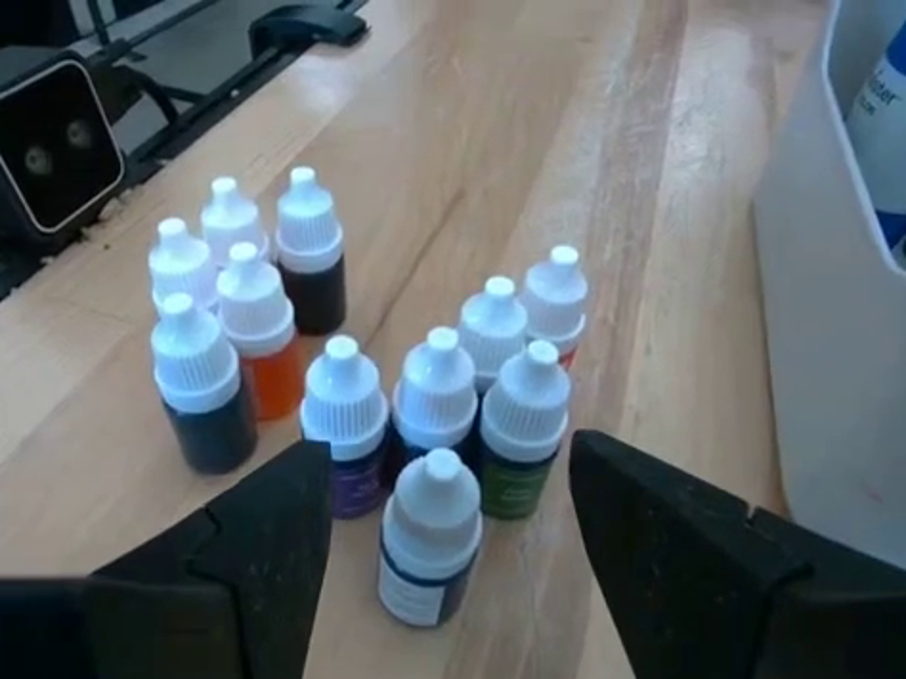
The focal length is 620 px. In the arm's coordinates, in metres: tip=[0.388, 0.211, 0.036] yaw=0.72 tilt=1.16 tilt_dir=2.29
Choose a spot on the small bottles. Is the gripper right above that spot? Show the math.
Small bottles: at (352, 391)
Going straight down, the gripper lands at: (442, 557)
Error right in the picture ≈ -0.018 m
Error up in the picture ≈ 0.012 m
Picture right, in the arm's axes = (cos(yaw), sin(yaw)) = (cos(0.72), sin(0.72)) = (0.752, 0.659)
Picture up, in the arm's axes = (-sin(yaw), cos(yaw)) = (-0.659, 0.752)
Move = error right * picture right + error up * picture up = -0.018 * (0.752, 0.659) + 0.012 * (-0.659, 0.752) = (-0.021, -0.003) m
Target = tip + move = (0.388, 0.211) + (-0.021, -0.003) = (0.367, 0.208) m
Length of the move = sqrt((-0.021)^2 + (-0.003)^2) = 0.021 m
Lined up (within 0.02 m)? 0.021 >= 0.02, so no
